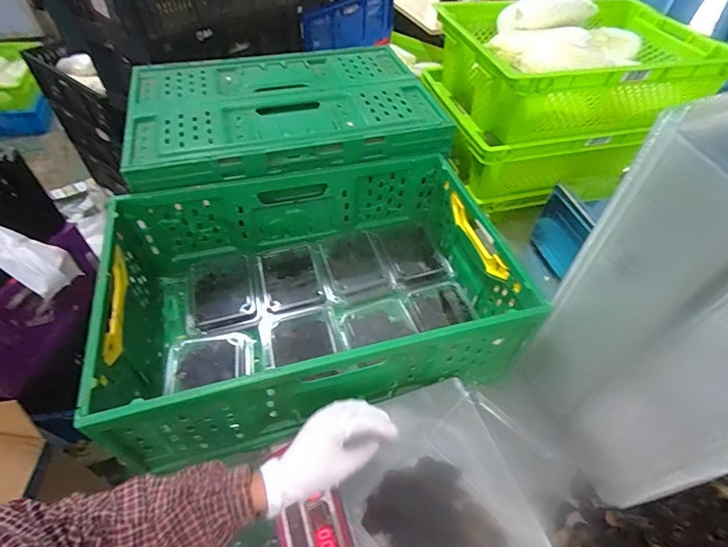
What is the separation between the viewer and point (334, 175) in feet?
2.48

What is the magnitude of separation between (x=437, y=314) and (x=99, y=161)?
1.63m

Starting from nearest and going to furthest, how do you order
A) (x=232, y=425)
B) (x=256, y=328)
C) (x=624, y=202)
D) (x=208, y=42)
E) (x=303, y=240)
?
(x=624, y=202) → (x=232, y=425) → (x=256, y=328) → (x=303, y=240) → (x=208, y=42)

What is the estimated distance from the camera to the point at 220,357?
67.5cm

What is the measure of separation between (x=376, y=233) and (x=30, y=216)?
0.91m

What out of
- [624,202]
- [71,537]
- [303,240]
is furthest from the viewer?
[303,240]

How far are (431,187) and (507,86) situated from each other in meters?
0.25

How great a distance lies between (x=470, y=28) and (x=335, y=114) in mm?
513

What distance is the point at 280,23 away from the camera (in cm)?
126.9

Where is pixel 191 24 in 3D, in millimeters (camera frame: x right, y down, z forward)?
(-458, -664, 1077)

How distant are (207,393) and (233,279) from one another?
38.8 cm

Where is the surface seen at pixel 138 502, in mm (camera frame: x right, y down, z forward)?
(-212, 216, 373)

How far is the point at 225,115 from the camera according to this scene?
0.77 m

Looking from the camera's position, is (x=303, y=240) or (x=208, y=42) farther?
(x=208, y=42)

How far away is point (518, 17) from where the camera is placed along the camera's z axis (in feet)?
3.12

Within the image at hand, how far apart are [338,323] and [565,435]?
1.358ft

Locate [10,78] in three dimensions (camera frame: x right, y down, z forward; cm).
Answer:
(-153.9, -84.7, 177.0)

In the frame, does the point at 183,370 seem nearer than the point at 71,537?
No

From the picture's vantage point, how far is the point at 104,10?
3.405ft

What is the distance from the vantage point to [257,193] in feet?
2.40

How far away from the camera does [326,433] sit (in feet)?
1.37

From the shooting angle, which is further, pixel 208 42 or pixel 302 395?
pixel 208 42

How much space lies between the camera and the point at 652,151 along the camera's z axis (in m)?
0.37
